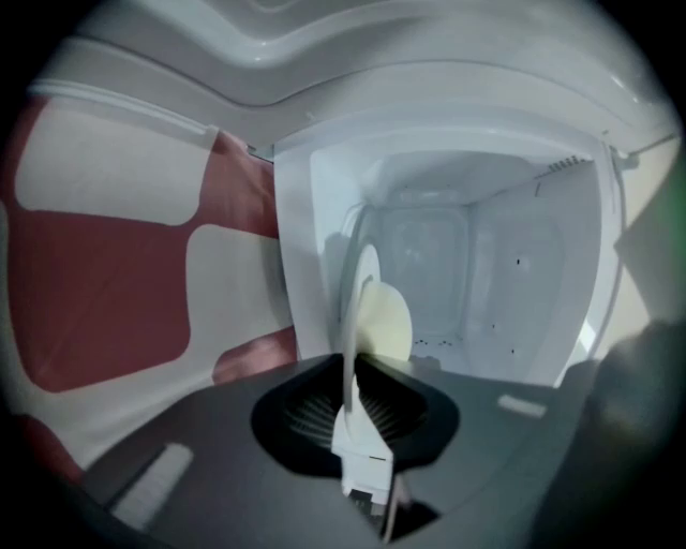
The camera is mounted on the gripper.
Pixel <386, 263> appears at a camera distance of thirteen inches.
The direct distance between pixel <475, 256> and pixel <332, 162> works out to twelve inches.
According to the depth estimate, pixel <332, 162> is four inches from the camera.
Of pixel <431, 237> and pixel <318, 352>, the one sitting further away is pixel <431, 237>.
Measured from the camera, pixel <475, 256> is ten inches away.
